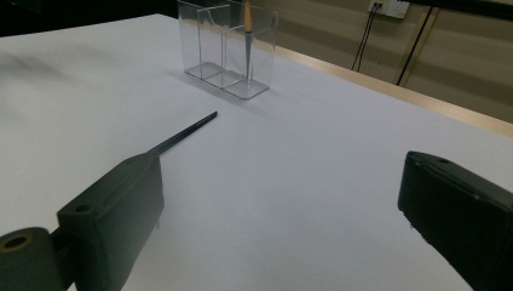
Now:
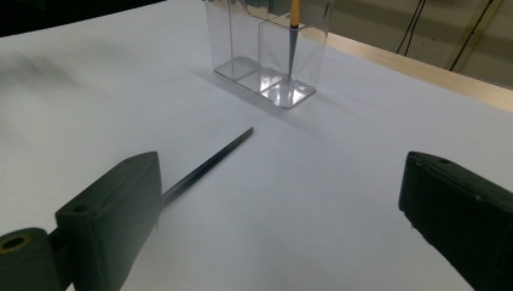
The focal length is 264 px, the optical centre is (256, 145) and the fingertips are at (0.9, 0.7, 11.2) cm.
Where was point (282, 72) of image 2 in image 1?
[241, 73]
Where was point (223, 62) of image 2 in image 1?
[192, 66]
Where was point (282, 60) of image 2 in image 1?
[241, 64]
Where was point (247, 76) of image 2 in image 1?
[213, 76]
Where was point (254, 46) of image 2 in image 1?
[218, 54]
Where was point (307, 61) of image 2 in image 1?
[261, 65]
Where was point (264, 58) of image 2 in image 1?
[226, 63]
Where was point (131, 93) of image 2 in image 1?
[114, 87]
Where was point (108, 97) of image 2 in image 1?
[94, 89]
